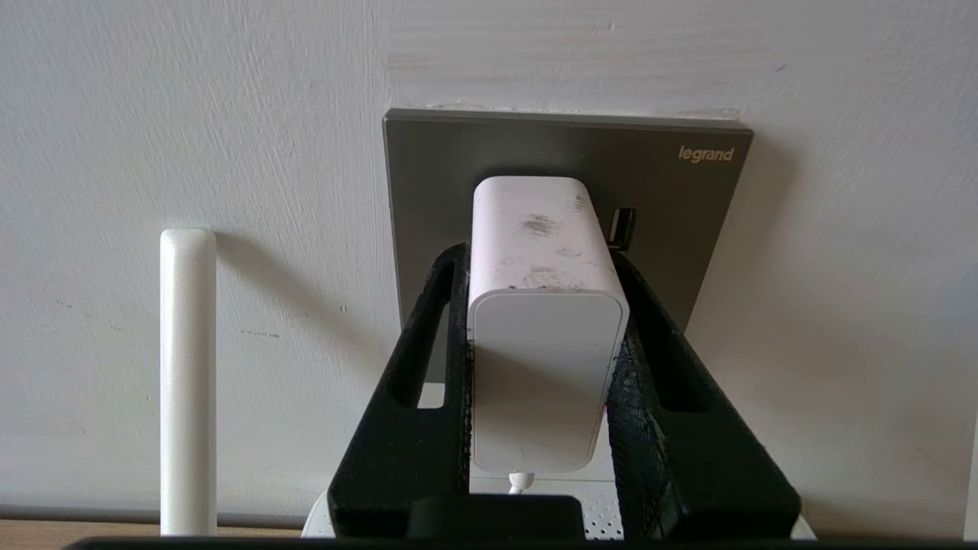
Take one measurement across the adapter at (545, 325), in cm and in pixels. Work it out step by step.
Real size ≈ 3.0 cm
Opposite edges: (467, 323), (625, 329)
Size in the image = √((625 − 467)² + (329 − 323)²) = 158 px
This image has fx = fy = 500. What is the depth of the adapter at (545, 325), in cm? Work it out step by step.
Depth = focal length × real size / size in the image = 500 × 3.0 / 158 = 9.5 cm
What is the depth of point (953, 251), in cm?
14.0
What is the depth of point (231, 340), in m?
0.175
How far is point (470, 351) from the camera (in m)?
0.097
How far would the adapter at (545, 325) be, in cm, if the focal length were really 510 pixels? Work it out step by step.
Depth = focal length × real size / size in the image = 510 × 3.0 / 158 = 9.7 cm
